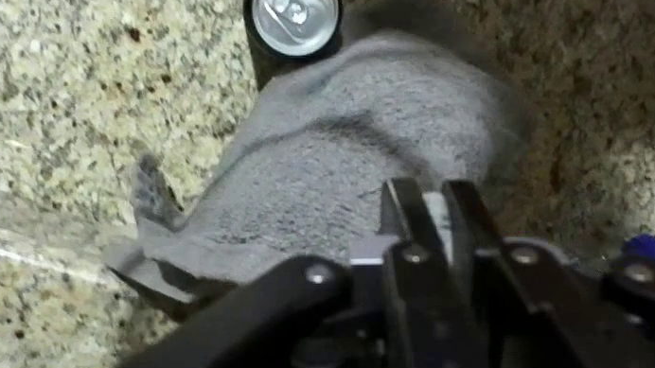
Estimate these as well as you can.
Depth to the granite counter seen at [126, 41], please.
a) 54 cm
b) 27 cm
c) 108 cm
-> a)
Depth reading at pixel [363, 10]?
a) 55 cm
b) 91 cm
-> a)
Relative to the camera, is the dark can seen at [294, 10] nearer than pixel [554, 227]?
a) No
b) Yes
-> b)
